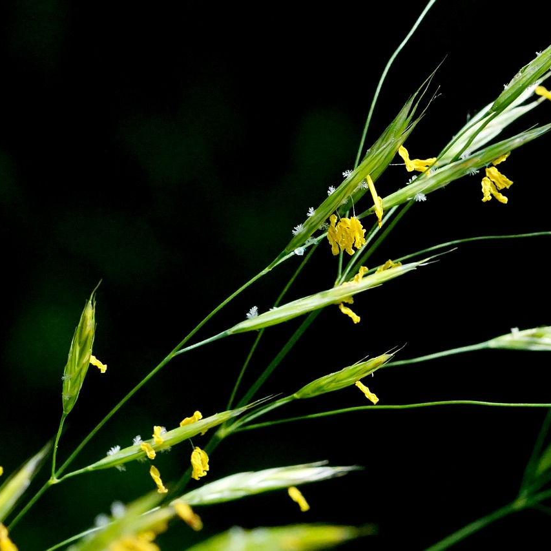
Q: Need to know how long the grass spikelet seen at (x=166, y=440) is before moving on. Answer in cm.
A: 2.2cm
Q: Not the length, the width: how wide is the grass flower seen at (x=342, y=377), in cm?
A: 0.2cm
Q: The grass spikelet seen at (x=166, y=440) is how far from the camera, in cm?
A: 11.2cm
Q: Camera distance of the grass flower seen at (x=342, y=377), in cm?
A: 11.5cm
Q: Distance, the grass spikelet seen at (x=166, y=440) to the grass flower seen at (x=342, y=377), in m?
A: 0.020m
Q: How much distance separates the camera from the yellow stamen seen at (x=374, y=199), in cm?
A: 11.0cm
